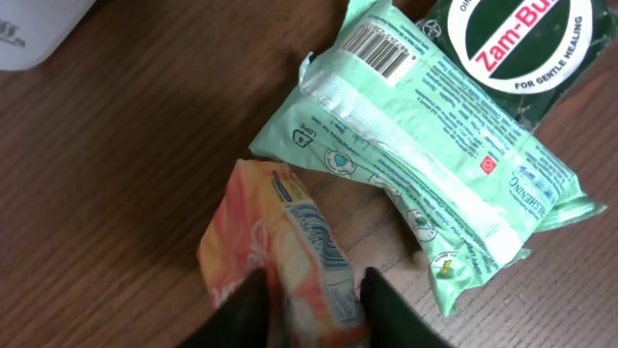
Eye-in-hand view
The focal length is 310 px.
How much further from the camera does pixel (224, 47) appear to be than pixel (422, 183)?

4.0 cm.

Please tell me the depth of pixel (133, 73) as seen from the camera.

15.0 cm or so.

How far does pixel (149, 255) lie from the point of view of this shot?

Estimated at 14.6 cm.

